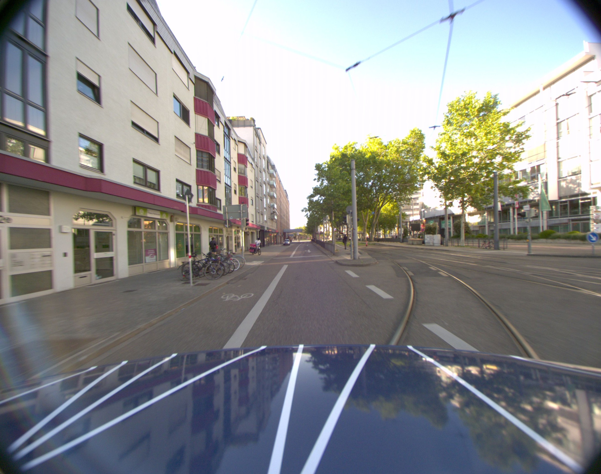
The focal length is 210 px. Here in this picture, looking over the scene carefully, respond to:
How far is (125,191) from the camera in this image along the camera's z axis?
8.24 m

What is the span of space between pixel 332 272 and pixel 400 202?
33.9 m

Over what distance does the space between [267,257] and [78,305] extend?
14913 millimetres

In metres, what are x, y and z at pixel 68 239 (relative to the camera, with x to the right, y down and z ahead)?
(-8.08, -0.01, 7.32)

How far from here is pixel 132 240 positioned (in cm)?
1273

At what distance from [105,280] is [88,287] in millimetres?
1963

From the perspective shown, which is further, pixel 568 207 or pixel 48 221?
pixel 568 207

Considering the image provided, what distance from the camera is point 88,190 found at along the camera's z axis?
700 centimetres

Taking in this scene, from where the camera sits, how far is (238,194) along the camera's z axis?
26.3m

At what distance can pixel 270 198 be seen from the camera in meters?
52.9

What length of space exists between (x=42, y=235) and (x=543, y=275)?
18.7 meters

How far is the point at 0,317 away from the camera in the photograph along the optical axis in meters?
5.08

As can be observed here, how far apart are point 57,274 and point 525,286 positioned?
15.6m

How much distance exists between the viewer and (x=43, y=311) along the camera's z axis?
5.46m

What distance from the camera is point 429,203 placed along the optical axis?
67.1m

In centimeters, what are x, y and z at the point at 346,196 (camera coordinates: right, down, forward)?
(426, -406, 2013)

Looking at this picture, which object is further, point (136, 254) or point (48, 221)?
point (136, 254)

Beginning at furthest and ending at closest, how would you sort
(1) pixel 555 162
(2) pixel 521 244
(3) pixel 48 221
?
1. (1) pixel 555 162
2. (2) pixel 521 244
3. (3) pixel 48 221

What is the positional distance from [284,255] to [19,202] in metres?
17.6

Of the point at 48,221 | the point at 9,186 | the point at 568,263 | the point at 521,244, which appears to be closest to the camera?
the point at 9,186

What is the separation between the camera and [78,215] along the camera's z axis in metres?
8.04

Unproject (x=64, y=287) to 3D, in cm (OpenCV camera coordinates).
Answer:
(-802, 164, 714)

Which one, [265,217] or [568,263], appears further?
[265,217]
